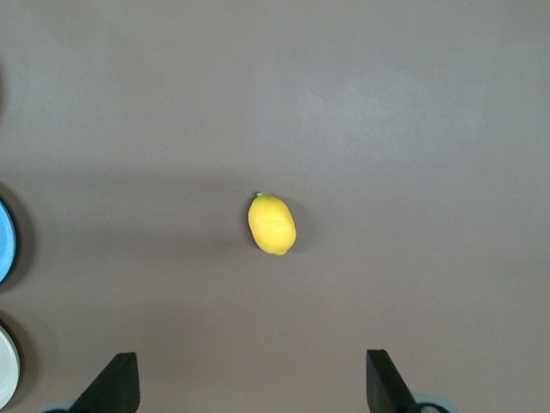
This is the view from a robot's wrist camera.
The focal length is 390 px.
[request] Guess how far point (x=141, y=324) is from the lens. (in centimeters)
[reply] Approximately 61.3 cm.
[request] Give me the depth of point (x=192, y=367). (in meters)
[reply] About 0.622 m from the camera.
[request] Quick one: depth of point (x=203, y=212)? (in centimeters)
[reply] That's 58.0 cm.
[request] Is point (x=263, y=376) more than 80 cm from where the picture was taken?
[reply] Nope
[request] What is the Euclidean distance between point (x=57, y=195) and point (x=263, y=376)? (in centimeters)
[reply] Around 42.6 cm.
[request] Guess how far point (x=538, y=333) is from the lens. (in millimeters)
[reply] I'd estimate 588 mm.
